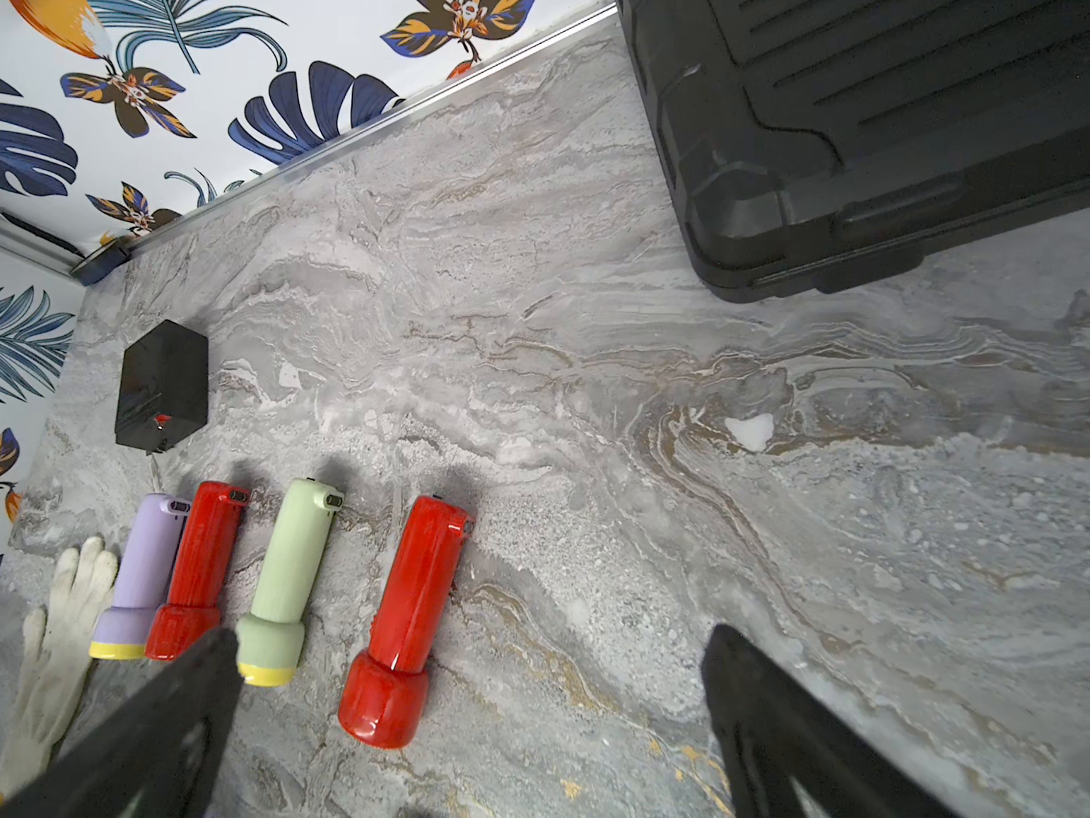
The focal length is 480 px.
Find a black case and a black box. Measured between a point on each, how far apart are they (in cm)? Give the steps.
Black case: at (879, 115), depth ≈ 18.4 cm
Black box: at (162, 383), depth ≈ 43.8 cm
Gap in the image plane ≈ 45.5 cm
Depth gap = 43.8 − 18.4 = 25.4 cm
Distance = √(gap in the image plane² + depth gap²) = √(45.5² + 25.4²) = 52.1 cm
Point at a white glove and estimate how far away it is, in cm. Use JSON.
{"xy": [54, 669], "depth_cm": 44.9}
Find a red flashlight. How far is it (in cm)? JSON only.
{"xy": [389, 681], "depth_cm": 25.6}
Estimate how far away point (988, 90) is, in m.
0.171
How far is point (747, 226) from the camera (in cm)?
20.2
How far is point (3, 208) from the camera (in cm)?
66.5
